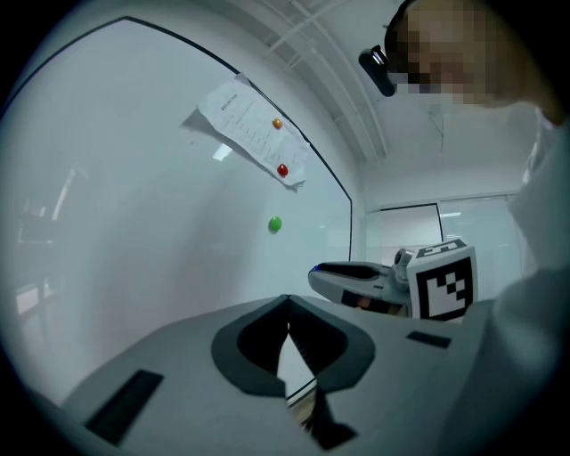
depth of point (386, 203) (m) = 2.04
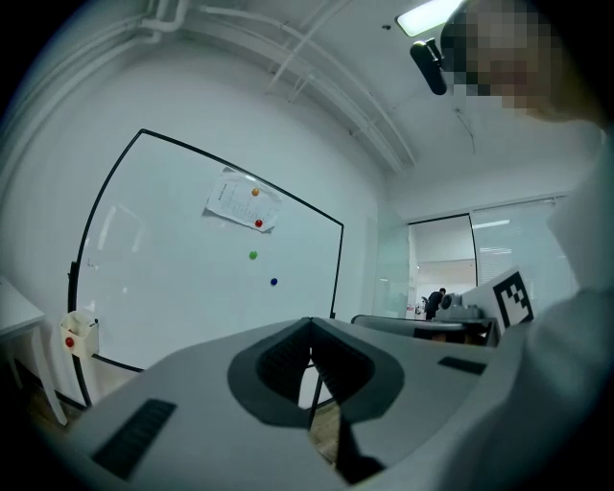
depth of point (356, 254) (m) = 1.58
